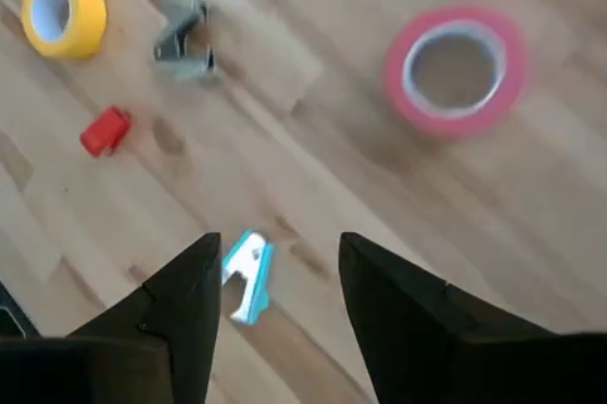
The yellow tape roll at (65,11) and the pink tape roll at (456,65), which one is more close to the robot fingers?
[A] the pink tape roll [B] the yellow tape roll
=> [A]
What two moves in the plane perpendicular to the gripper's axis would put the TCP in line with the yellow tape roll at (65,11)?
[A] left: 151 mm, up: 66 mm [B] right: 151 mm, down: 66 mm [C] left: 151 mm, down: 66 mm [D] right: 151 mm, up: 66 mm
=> [A]
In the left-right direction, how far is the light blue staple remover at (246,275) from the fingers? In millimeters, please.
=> Left: 12 mm.
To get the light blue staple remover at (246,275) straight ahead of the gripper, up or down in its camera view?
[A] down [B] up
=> [A]
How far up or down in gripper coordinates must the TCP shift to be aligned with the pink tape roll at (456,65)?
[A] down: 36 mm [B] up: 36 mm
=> [B]
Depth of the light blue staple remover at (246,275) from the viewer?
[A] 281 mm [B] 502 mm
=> [A]
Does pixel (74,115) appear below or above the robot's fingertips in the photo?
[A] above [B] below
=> [A]
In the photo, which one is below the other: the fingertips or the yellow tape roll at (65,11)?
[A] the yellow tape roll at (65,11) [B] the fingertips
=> [B]
